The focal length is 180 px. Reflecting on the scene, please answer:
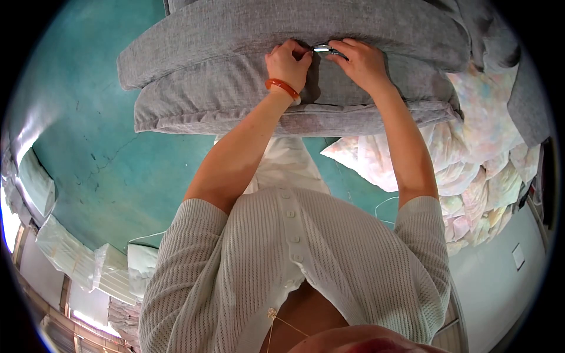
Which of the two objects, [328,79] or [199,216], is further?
[328,79]

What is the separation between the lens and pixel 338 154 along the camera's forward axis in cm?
125.8

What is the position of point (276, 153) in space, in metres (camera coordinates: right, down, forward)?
(-0.010, -0.087, 0.514)

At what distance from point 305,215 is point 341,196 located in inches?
62.80

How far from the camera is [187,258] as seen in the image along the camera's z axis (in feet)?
0.543

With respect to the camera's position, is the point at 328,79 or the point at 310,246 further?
the point at 328,79

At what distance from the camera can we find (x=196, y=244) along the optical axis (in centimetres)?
18.1

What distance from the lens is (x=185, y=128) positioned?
405mm

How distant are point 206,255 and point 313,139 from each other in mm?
1152

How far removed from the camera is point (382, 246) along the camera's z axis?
0.651ft

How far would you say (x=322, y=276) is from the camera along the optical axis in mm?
163

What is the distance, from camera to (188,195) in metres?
0.231

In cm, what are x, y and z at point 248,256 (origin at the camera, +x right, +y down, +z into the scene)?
(-3.4, 7.6, 18.0)

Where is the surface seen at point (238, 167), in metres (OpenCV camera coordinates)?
(-0.059, -0.024, 0.253)

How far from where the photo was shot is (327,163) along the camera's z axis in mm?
1393

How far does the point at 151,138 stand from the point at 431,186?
1528 mm

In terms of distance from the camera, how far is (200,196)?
0.756ft

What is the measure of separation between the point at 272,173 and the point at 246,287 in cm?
32.2

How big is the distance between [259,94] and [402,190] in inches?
12.83

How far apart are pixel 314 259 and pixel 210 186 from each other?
16.2cm
